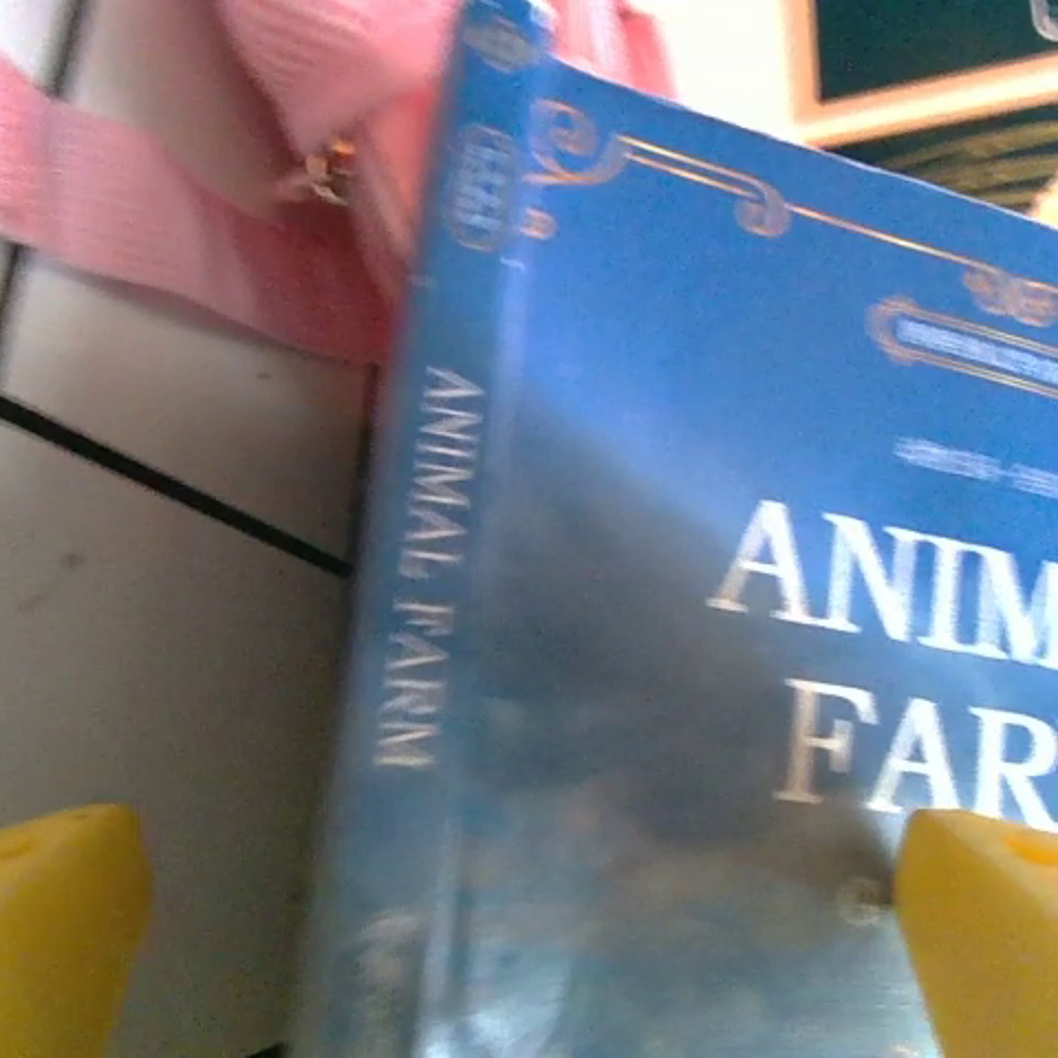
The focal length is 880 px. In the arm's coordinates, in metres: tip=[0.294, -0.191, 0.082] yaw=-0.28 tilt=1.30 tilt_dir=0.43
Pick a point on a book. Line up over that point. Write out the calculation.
Book: pixel (732, 441)
Going straight down, the gripper lands at: (520, 851)
Offset right in the image: about 0.006 m
Offset up in the image: about 0.045 m
Image right, in the arm's axes = (cos(yaw), sin(yaw)) = (cos(-0.28), sin(-0.28)) = (0.961, -0.276)
Image up, in the arm's axes = (-sin(yaw), cos(yaw)) = (0.276, 0.961)
Move = offset right * image right + offset up * image up = 0.006 * (0.961, -0.276) + 0.045 * (0.276, 0.961) = (0.018, 0.042) m
Goal = tip + move = (0.294, -0.191) + (0.018, 0.042) = (0.312, -0.149) m
Length of the move = sqrt(0.018^2 + 0.042^2) = 0.046 m
Lined up already (within 0.02 m)? 0.046 >= 0.02, so no
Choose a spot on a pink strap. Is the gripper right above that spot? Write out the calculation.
Pink strap: pixel (95, 188)
Going straight down, the gripper lands at: (520, 851)
Offset right in the image: about -0.001 m
Offset up in the image: about 0.098 m
Image right, in the arm's axes = (cos(yaw), sin(yaw)) = (cos(-0.28), sin(-0.28)) = (0.961, -0.276)
Image up, in the arm's axes = (-sin(yaw), cos(yaw)) = (0.276, 0.961)
Move = offset right * image right + offset up * image up = -0.001 * (0.961, -0.276) + 0.098 * (0.276, 0.961) = (0.026, 0.094) m
Goal = tip + move = (0.294, -0.191) + (0.026, 0.094) = (0.320, -0.097) m
Length of the move = sqrt(0.026^2 + 0.094^2) = 0.098 m
Lined up (within 0.02 m)? 0.098 >= 0.02, so no
